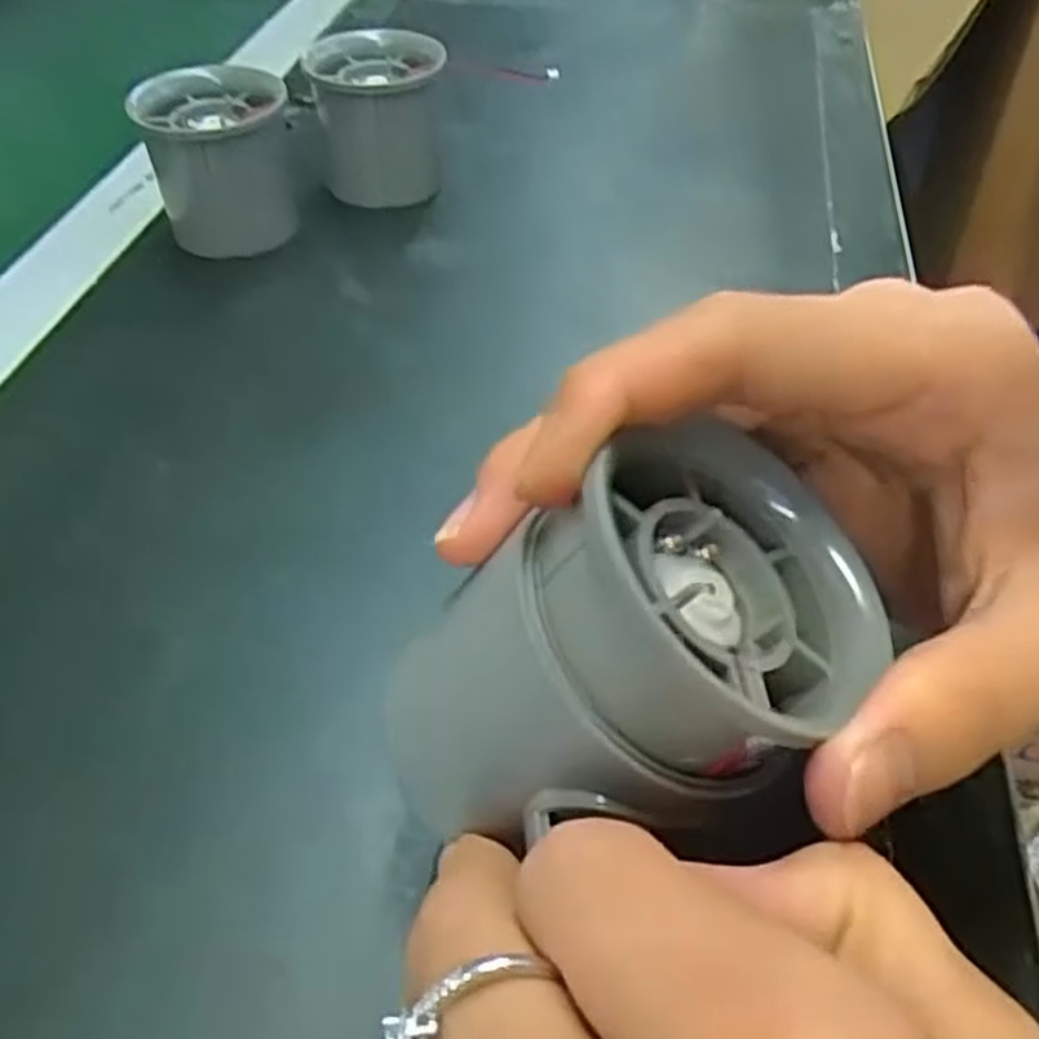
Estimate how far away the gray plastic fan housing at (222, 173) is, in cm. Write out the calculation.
Endpoints: (211, 64), (211, 258)
Physical span: about 7.3 cm
Span in the image = 258 - 64 = 194 px
Focal length: about 940 px
Depth = focal length * physical span / span in the image = 940 * 7.3 / 194 = 35.4 cm
